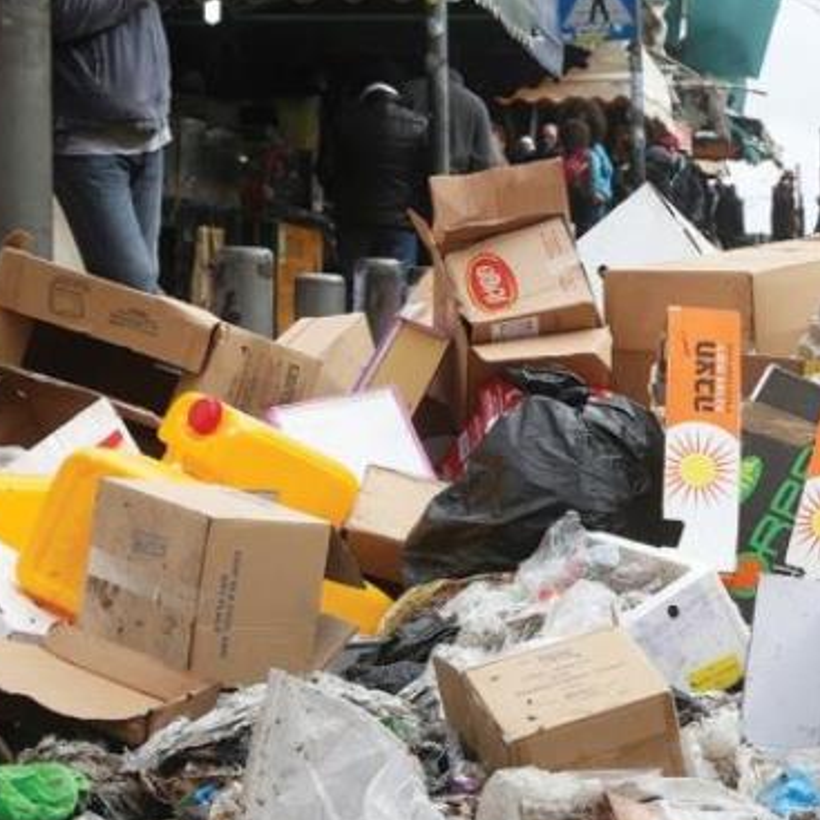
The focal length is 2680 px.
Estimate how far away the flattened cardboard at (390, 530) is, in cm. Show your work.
Edge pixels: (406, 474), (364, 576)
Actual size ≈ 28.9 cm
Size in pixels = √((406 - 364)² + (576 - 474)²) = 110 px
Depth = focal length × actual size / size in pixels = 2680 × 28.9 / 110 = 704.1 cm
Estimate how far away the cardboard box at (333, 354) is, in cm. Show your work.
Edge pixels: (276, 342), (374, 342)
Actual size ≈ 31.5 cm
Size in pixels = 374 - 276 = 98 px
Depth = focal length × actual size / size in pixels = 2680 × 31.5 / 98 = 861.4 cm
